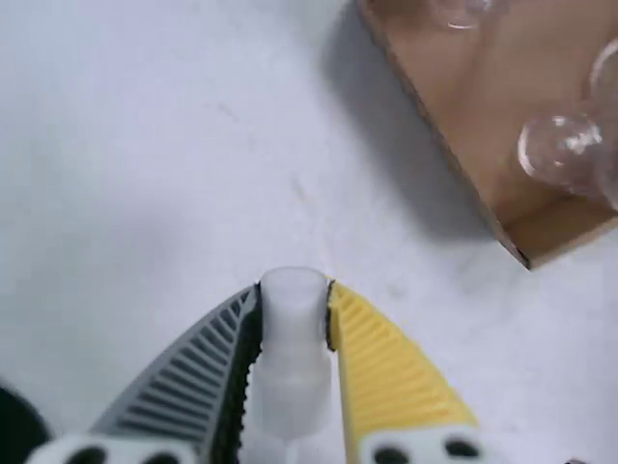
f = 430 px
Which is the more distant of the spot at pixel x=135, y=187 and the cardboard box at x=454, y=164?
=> The spot at pixel x=135, y=187 is more distant.
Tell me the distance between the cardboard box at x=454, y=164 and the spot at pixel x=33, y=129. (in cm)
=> Estimated: 24.0 centimetres.
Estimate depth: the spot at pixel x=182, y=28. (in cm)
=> 22.9 centimetres, roughly.
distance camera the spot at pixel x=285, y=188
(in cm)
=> Approximately 25.4 centimetres.
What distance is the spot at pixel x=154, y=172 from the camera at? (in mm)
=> Looks like 257 millimetres.
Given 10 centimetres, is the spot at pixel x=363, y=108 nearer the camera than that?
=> no
